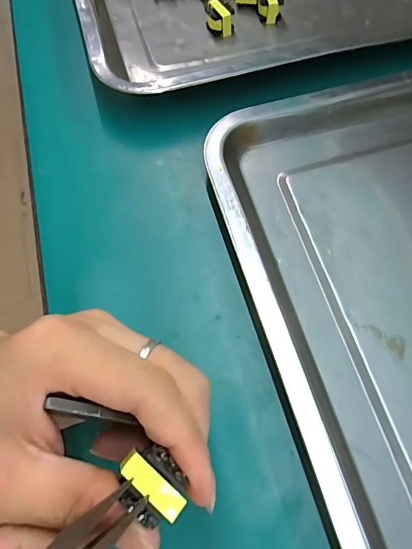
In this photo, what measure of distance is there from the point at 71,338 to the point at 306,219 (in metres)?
0.178

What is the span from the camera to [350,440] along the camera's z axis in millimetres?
241

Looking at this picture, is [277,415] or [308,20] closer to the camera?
[277,415]

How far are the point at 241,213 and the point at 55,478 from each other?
166 mm

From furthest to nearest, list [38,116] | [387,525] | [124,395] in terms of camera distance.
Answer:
[38,116]
[387,525]
[124,395]

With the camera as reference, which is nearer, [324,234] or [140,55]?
[324,234]

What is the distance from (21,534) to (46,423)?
3.5 centimetres

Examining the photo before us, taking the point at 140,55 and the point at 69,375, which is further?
the point at 140,55

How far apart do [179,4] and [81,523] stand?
373mm

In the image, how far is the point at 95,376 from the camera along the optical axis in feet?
0.515

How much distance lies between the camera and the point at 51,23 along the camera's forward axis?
1.107ft

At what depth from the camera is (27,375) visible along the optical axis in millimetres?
158

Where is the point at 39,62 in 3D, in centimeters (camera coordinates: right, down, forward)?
(-13.3, -17.1, 32.5)

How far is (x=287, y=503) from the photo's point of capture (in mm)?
232

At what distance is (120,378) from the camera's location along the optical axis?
15.8 cm

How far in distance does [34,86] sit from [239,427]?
0.935ft

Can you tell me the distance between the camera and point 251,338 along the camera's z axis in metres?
0.257

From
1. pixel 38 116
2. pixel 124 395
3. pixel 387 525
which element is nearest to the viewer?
pixel 124 395

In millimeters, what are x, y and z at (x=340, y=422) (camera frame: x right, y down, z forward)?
(77, 82, 244)

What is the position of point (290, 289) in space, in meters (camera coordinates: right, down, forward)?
(0.054, 0.008, 0.263)

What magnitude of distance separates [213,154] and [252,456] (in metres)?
0.182

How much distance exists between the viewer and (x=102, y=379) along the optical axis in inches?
6.19

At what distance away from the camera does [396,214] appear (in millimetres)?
275
